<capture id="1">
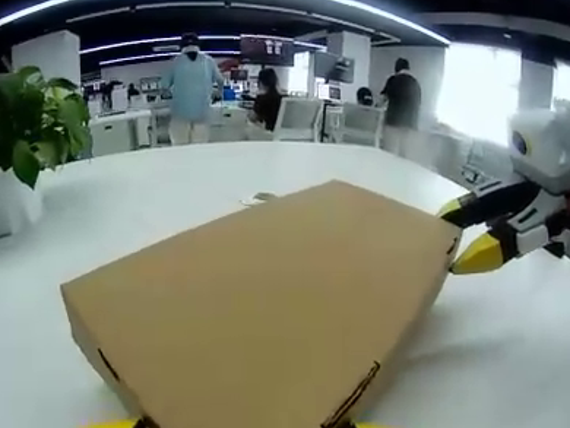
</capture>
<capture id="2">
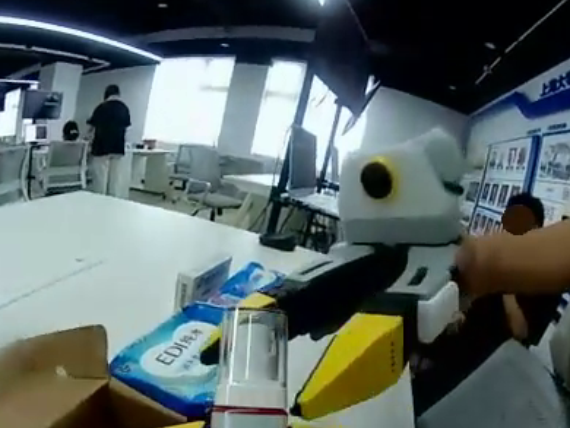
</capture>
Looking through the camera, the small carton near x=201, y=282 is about 41.0 centimeters away.
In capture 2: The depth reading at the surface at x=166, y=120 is 473.3 centimeters.
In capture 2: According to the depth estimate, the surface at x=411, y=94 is 394.4 centimeters from the camera.
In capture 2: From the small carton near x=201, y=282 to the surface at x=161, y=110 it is 509.9 centimeters.
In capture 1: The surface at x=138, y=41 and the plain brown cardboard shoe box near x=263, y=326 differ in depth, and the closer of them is the plain brown cardboard shoe box near x=263, y=326.
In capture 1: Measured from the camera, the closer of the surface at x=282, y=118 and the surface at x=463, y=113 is the surface at x=282, y=118.
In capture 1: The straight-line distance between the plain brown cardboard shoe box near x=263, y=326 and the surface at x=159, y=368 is 4.7 centimeters.
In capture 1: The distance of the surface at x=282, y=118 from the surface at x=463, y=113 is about 340.4 centimeters.
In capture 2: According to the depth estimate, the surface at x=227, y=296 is 39.4 centimeters from the camera.
